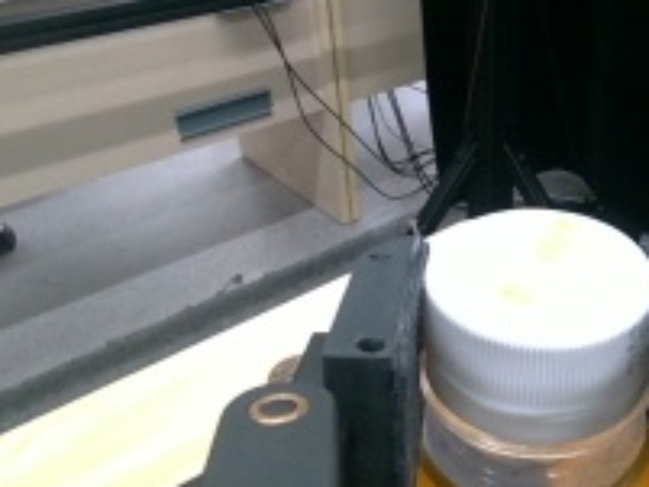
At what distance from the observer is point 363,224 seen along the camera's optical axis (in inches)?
73.35

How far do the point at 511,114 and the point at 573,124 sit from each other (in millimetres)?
183

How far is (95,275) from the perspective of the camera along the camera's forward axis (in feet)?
5.876

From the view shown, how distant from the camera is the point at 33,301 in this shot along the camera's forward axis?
1.732 m

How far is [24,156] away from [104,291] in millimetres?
419

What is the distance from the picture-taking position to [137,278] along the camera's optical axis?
5.783 feet

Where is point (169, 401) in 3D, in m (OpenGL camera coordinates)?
(-0.104, -0.111, -0.515)

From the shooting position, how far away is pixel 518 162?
1.513 m

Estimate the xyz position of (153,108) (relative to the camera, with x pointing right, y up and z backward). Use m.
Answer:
(-0.331, 0.271, -1.496)

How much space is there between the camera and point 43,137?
1.420 meters

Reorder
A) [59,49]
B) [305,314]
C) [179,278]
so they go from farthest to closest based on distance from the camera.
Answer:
[179,278] > [59,49] > [305,314]

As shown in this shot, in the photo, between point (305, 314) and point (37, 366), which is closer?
point (305, 314)

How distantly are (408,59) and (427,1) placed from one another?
40.1 cm

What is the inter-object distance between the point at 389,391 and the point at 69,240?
199.0 cm

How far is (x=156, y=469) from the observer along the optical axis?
1.522 feet

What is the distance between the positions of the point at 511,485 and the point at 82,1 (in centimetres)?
135.3

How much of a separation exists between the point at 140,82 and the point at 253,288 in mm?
508

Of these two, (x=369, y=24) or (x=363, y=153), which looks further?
(x=363, y=153)

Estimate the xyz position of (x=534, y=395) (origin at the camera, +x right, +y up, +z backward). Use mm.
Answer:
(23, -17, -74)

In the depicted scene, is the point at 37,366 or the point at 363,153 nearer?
the point at 37,366

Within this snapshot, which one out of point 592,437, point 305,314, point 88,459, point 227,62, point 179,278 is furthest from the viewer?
point 179,278

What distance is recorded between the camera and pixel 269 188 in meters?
2.091

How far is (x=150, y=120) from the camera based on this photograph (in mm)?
1505
